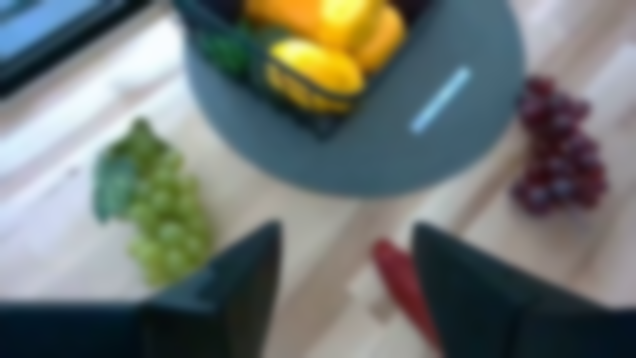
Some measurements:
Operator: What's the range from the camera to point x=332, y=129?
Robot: 32.5cm
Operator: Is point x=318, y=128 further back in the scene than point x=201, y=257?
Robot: yes
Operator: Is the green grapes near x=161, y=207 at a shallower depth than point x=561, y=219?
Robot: yes
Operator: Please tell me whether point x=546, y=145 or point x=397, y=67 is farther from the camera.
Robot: point x=397, y=67
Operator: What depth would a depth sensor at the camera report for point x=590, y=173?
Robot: 27.2cm
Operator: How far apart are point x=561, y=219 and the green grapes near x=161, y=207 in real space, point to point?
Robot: 34.9cm
